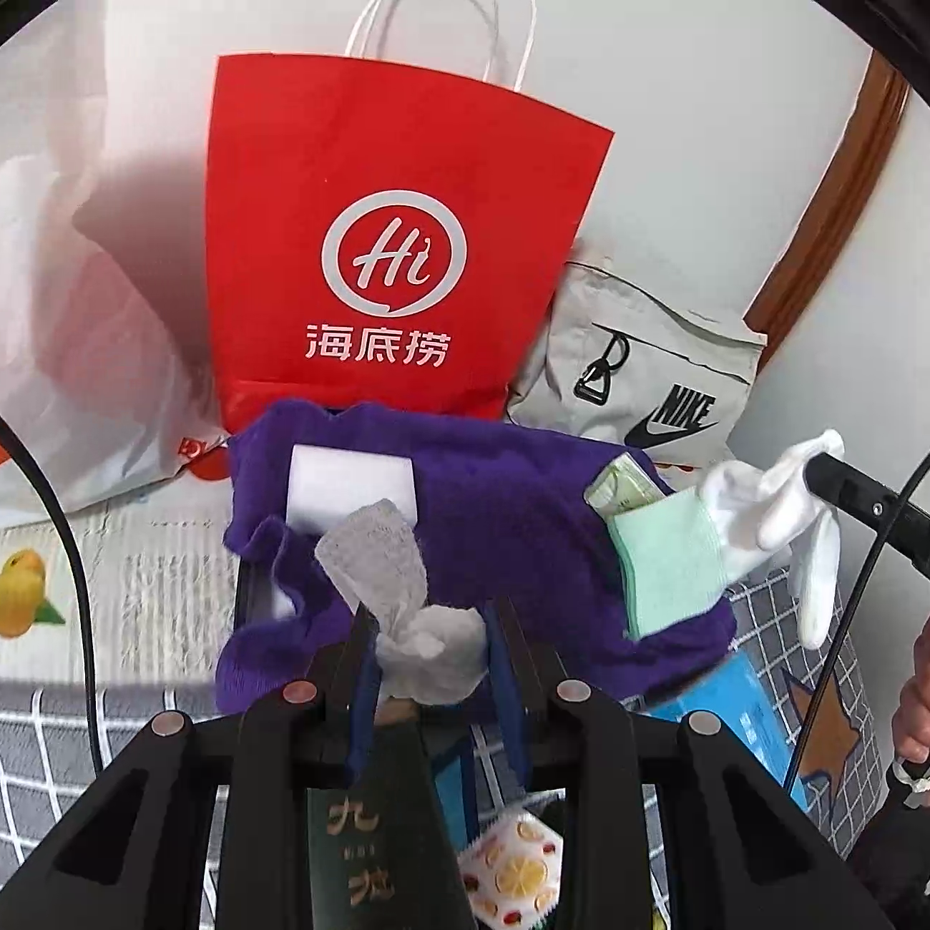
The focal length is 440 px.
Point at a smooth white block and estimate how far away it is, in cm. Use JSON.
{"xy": [352, 487], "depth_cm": 26.4}
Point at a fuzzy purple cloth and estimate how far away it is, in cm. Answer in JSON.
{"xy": [513, 516], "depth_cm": 32.7}
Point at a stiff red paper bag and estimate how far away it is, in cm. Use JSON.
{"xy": [398, 237], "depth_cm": 21.6}
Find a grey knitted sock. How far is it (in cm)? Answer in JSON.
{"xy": [398, 594], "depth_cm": 11.9}
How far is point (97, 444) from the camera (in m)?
0.20
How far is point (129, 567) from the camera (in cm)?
22.8
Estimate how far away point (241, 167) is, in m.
0.16
